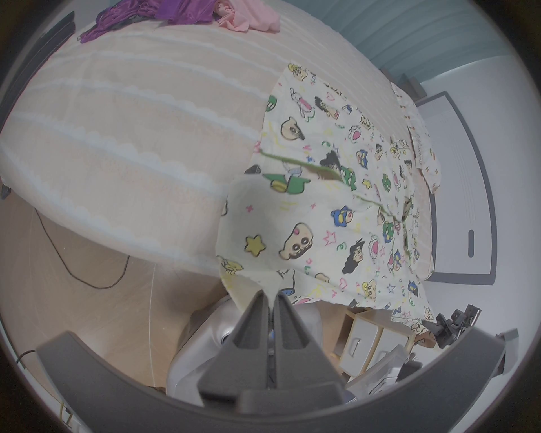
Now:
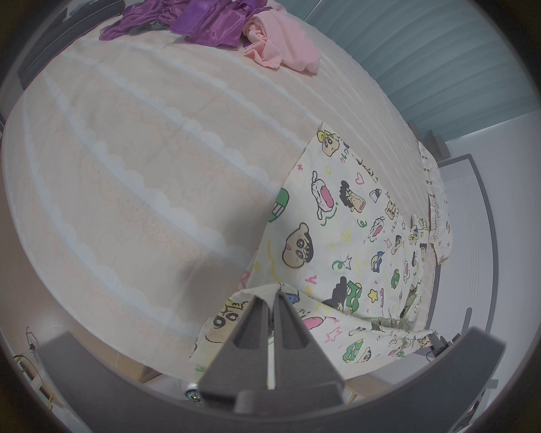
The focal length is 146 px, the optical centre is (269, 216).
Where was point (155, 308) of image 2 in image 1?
[191, 174]
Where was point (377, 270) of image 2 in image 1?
[365, 166]
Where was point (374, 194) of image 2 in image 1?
[346, 108]
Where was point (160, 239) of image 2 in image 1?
[192, 125]
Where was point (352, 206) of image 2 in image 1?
[328, 112]
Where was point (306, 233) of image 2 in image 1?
[295, 123]
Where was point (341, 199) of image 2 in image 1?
[317, 106]
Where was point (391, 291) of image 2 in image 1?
[385, 192]
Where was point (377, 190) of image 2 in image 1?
[348, 106]
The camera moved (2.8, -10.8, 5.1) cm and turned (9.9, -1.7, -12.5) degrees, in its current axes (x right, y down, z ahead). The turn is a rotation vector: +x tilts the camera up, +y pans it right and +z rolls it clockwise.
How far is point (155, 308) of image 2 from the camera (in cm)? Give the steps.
Same point in image 1: (191, 174)
Lens distortion: too large to triangulate
Estimated depth ≈ 8.8 cm
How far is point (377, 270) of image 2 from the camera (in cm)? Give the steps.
Same point in image 1: (365, 166)
Lens distortion: too large to triangulate
Estimated depth ≈ 21.3 cm
